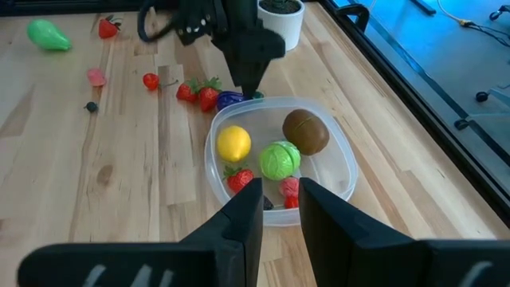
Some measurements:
End to end, the brown kiwi spans about 6.4 centimeters.
The yellow lemon is at a depth of 31.1 centimeters.
Width-wise, the brown kiwi comes in at 4.4 centimeters.
Seen from the camera, the green round fruit lies at a depth of 30.7 centimeters.
